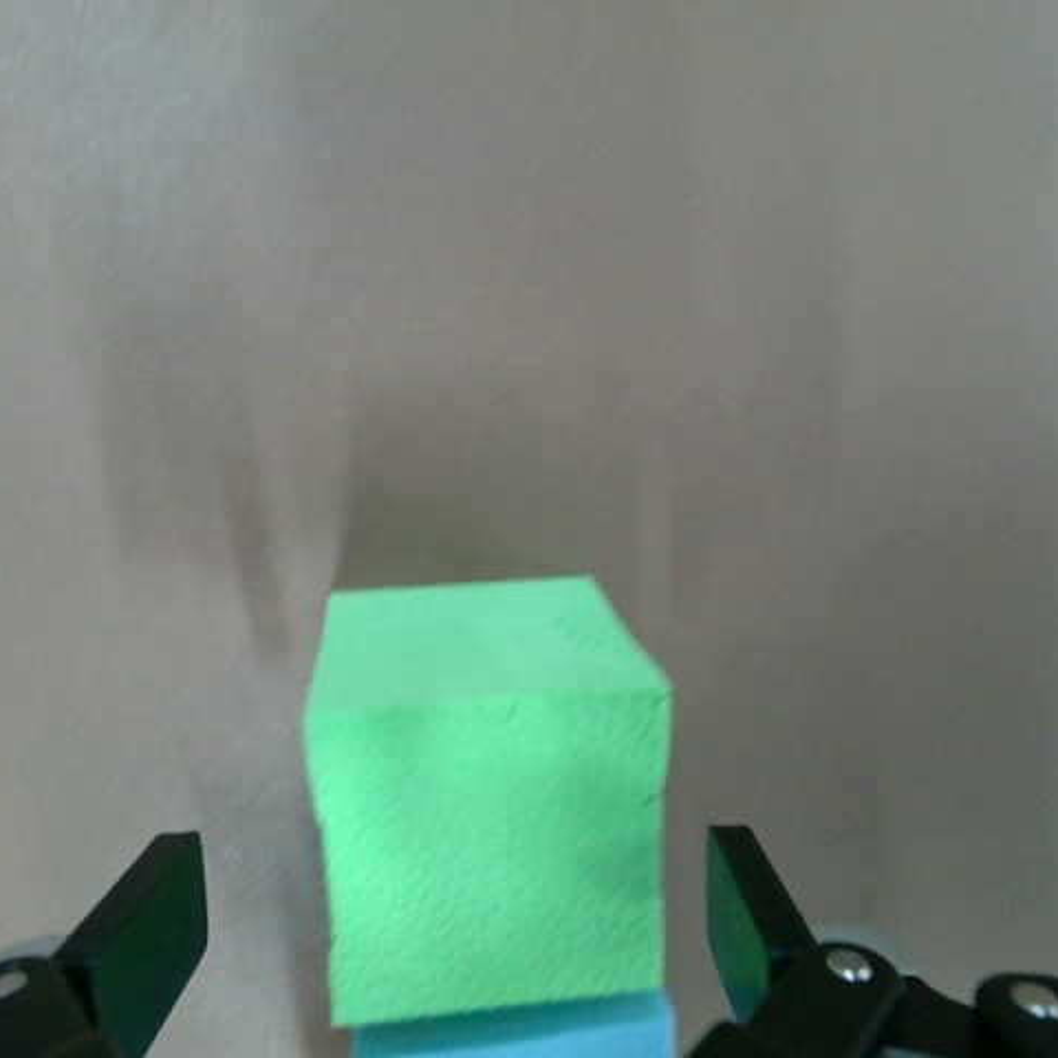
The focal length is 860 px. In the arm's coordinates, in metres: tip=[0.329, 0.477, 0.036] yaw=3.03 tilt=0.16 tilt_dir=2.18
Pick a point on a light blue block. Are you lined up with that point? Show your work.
Light blue block: at (622, 1026)
Where the gripper would land: (456, 843)
Error right in the picture ≈ 0.023 m
Error up in the picture ≈ -0.009 m
Picture right, in the arm's axes = (cos(yaw), sin(yaw)) = (cos(3.03), sin(3.03)) = (-0.994, 0.111)
Picture up, in the arm's axes = (-sin(yaw), cos(yaw)) = (-0.111, -0.994)
Move = error right · picture right + error up · picture up = 0.023 · (-0.994, 0.111) + (-0.009) · (-0.111, -0.994) = (-0.022, 0.011) m
Goal = tip + move = (0.329, 0.477) + (-0.022, 0.011) = (0.307, 0.488) m
Distance to move = √((-0.022)² + 0.011²) = 0.025 m
Lined up (within 0.02 m)? 0.025 ≥ 0.02, so no
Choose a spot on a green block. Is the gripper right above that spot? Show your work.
Green block: at (490, 717)
Where the gripper would land: (456, 843)
Error right in the picture ≈ 0.004 m
Error up in the picture ≈ 0.041 m
Picture right, in the arm's axes = (cos(yaw), sin(yaw)) = (cos(3.03), sin(3.03)) = (-0.994, 0.111)
Picture up, in the arm's axes = (-sin(yaw), cos(yaw)) = (-0.111, -0.994)
Move = error right · picture right + error up · picture up = 0.004 · (-0.994, 0.111) + 0.041 · (-0.111, -0.994) = (-0.009, -0.040) m
Goal = tip + move = (0.329, 0.477) + (-0.009, -0.040) = (0.320, 0.437) m
Distance to move = √((-0.009)² + (-0.040)²) = 0.041 m
Lined up (within 0.02 m)? 0.041 ≥ 0.02, so no
